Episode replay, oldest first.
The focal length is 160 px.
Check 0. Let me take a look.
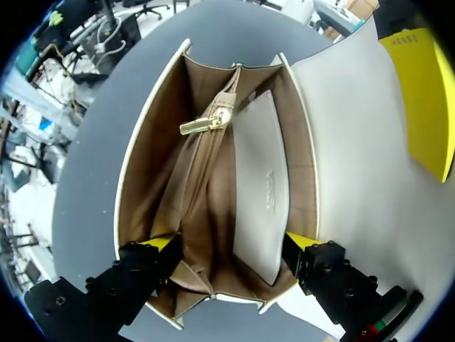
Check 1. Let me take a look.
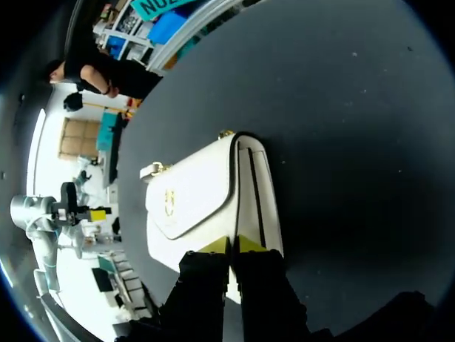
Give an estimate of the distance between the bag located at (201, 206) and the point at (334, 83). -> Approx. 173 millimeters.
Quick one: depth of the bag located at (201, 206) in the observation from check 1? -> Approx. 132 millimeters.
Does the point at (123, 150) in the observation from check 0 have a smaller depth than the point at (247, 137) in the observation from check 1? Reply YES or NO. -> NO.
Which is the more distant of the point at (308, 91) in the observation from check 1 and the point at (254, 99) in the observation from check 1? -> The point at (254, 99) in the observation from check 1.
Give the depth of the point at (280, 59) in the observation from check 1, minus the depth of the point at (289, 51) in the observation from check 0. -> -112 millimeters.
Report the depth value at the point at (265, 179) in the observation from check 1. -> Approx. 131 millimeters.
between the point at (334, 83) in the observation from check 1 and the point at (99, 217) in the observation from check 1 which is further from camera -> The point at (99, 217) in the observation from check 1.
